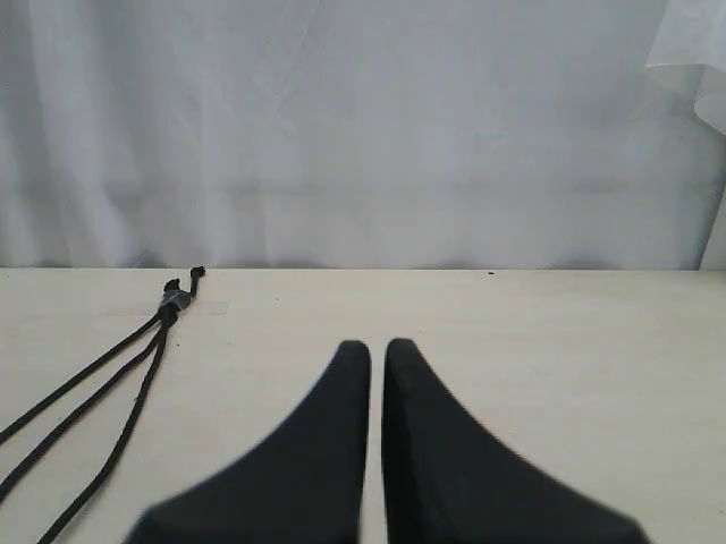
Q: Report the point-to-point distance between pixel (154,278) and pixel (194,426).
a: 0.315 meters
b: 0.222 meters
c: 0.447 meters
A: a
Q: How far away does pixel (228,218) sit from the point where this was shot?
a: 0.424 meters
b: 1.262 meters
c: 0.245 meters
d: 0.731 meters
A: d
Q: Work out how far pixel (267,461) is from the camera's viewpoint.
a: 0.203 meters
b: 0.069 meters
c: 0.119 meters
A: b
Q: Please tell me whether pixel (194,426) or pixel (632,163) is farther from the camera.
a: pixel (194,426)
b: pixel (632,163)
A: b
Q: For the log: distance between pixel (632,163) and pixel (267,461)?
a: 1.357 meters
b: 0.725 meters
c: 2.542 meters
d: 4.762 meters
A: b
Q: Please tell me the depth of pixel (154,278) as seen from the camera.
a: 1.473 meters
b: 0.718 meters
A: b
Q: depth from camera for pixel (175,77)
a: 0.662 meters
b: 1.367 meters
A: a
